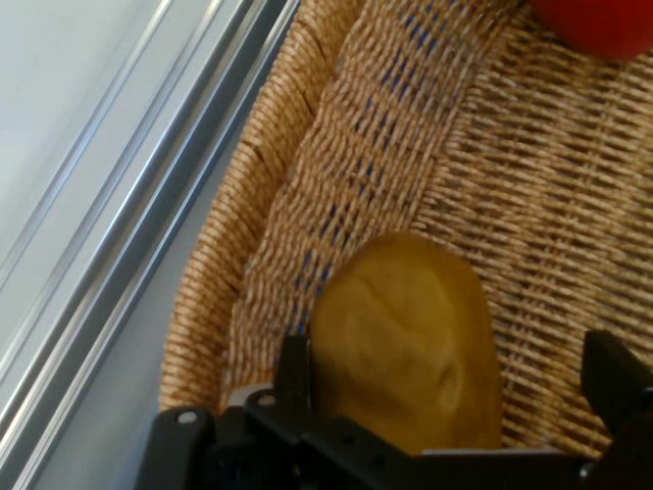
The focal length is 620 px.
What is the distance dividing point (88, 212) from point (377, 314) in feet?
0.675

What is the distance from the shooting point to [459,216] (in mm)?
235

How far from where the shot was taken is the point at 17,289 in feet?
1.045

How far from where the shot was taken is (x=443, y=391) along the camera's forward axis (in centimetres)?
16.6

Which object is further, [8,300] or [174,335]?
[8,300]

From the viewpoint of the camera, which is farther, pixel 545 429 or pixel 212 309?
pixel 545 429

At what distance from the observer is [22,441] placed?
1.013 feet

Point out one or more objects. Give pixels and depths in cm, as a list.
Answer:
- yellow-brown potato (409, 341): 17.1 cm

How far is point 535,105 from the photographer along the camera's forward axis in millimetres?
239

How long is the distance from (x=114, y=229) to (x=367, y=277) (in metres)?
0.190

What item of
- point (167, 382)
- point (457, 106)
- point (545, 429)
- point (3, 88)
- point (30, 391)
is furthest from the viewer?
point (3, 88)

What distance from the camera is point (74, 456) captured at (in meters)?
0.325

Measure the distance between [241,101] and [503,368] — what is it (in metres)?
0.221

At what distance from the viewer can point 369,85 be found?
0.227m

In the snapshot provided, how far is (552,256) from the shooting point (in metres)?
0.222

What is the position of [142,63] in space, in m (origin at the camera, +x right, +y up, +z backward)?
(-0.101, 0.099, -0.340)

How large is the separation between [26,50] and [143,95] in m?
0.072

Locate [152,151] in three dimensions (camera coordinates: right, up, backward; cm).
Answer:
(-9.3, 5.0, -33.2)
